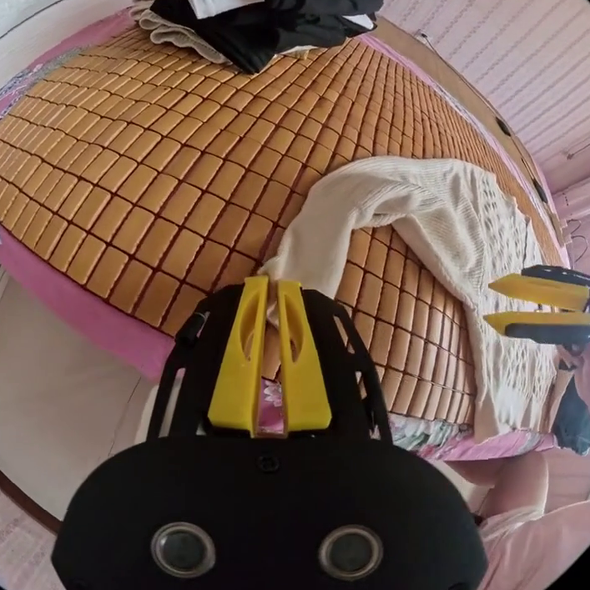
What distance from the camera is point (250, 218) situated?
17.6cm

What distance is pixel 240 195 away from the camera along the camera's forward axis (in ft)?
0.577

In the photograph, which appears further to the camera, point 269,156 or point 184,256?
point 269,156

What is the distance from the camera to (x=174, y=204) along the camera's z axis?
6.15 inches

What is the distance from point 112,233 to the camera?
0.447 ft

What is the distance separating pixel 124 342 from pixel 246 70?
321mm

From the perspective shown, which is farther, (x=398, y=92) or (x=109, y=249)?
(x=398, y=92)

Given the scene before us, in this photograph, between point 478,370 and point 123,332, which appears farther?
point 478,370

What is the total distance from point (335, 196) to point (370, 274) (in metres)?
0.079

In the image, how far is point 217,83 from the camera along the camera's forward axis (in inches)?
7.42

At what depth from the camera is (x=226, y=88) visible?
0.192 m

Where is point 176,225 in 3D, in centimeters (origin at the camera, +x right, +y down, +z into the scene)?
(-8.7, -5.0, 15.5)

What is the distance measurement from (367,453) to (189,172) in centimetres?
20.9

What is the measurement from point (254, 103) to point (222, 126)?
5.4cm

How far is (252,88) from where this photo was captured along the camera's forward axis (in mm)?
204

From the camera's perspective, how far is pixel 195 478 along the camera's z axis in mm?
42

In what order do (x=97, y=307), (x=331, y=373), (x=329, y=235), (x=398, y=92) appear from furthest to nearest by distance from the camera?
(x=398, y=92) > (x=329, y=235) > (x=97, y=307) > (x=331, y=373)

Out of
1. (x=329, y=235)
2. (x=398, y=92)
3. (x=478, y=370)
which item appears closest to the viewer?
(x=329, y=235)

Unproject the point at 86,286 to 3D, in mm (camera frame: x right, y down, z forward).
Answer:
(-147, -3, 125)

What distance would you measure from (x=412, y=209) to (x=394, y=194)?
3.3cm

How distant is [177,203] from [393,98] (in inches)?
16.84

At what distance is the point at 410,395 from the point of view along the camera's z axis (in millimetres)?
211

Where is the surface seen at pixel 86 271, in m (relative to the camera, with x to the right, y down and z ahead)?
(-0.148, -0.014, 0.126)
